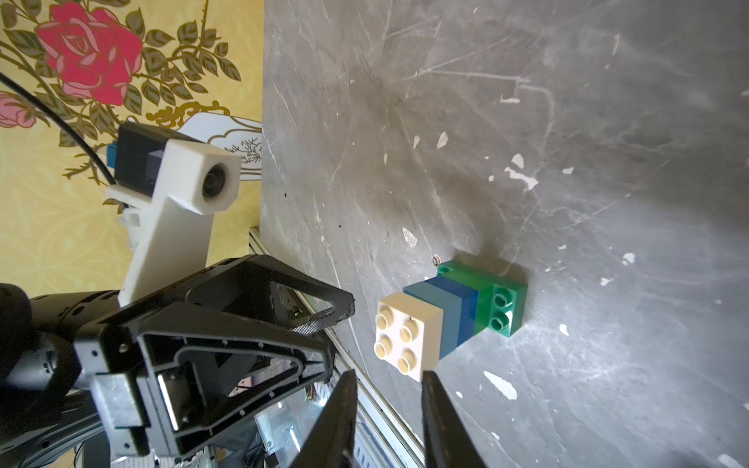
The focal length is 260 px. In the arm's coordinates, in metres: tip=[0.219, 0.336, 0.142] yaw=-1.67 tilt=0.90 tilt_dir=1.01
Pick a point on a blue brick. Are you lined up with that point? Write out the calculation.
Blue brick: at (466, 293)
Going straight down, the gripper lands at: (523, 303)
Error right in the image ≈ -0.019 m
Error up in the image ≈ 0.009 m
Image right, in the arm's axes = (cos(yaw), sin(yaw)) = (cos(-1.67), sin(-1.67)) = (-0.099, -0.995)
Image up, in the arm's axes = (-sin(yaw), cos(yaw)) = (0.995, -0.099)
Move = error right * image right + error up * image up = -0.019 * (-0.099, -0.995) + 0.009 * (0.995, -0.099) = (0.011, 0.018) m
Goal = tip + move = (0.219, 0.336) + (0.011, 0.018) = (0.230, 0.354) m
Length of the move = sqrt(0.011^2 + 0.018^2) = 0.021 m
Lined up (within 0.02 m)? 0.021 >= 0.02, so no
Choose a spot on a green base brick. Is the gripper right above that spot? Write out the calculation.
Green base brick: at (503, 293)
Going straight down, the gripper lands at: (523, 303)
Error right in the image ≈ -0.010 m
Error up in the image ≈ 0.006 m
Image right, in the arm's axes = (cos(yaw), sin(yaw)) = (cos(-1.67), sin(-1.67)) = (-0.099, -0.995)
Image up, in the arm's axes = (-sin(yaw), cos(yaw)) = (0.995, -0.099)
Move = error right * image right + error up * image up = -0.010 * (-0.099, -0.995) + 0.006 * (0.995, -0.099) = (0.007, 0.009) m
Goal = tip + move = (0.219, 0.336) + (0.007, 0.009) = (0.226, 0.345) m
Length of the move = sqrt(0.007^2 + 0.009^2) = 0.011 m
Lined up (within 0.02 m)? 0.011 < 0.02, so yes
